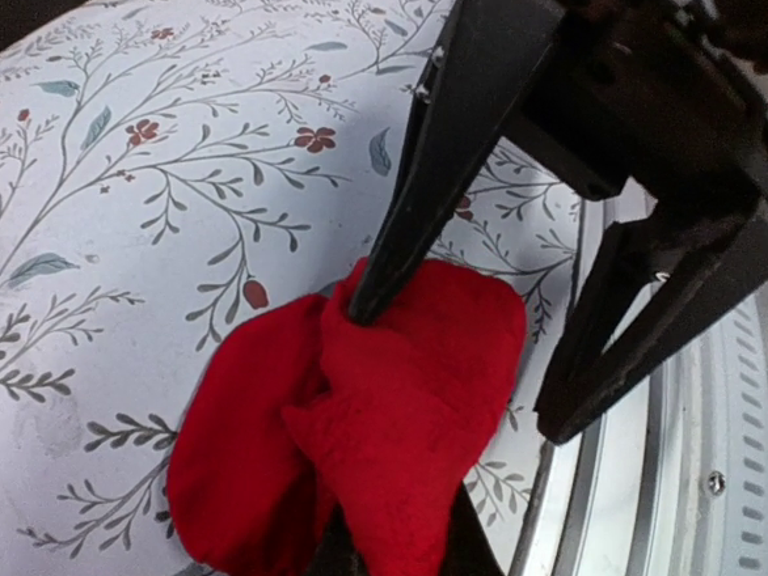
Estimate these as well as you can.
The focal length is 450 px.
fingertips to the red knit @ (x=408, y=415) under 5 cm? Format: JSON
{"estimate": true}
